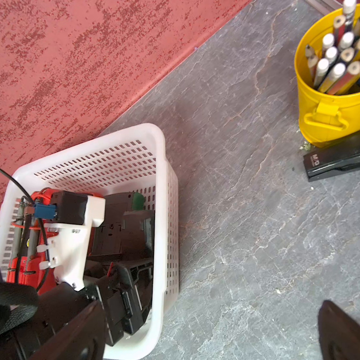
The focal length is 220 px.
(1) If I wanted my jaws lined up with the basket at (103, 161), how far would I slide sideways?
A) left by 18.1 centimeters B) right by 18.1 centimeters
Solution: A
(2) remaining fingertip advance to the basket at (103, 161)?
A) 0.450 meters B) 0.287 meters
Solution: B
